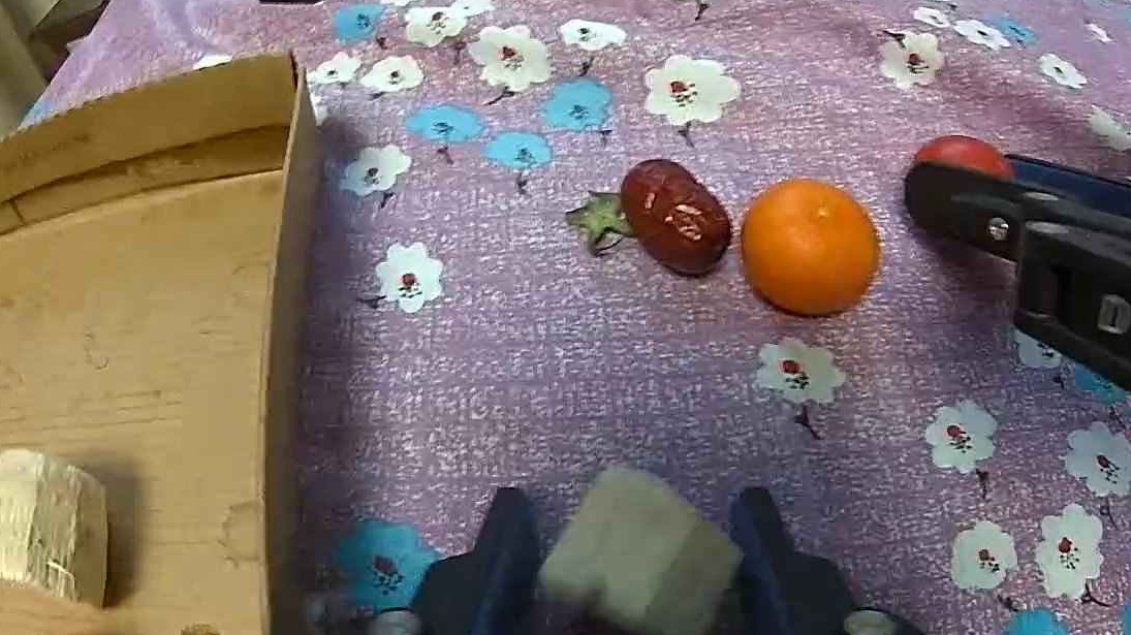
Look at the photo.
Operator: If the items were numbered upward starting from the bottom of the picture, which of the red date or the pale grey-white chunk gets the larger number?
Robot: the red date
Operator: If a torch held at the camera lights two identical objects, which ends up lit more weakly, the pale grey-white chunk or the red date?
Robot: the red date
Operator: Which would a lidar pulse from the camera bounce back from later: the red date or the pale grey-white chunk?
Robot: the red date
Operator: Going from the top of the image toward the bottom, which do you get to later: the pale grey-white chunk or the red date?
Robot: the pale grey-white chunk
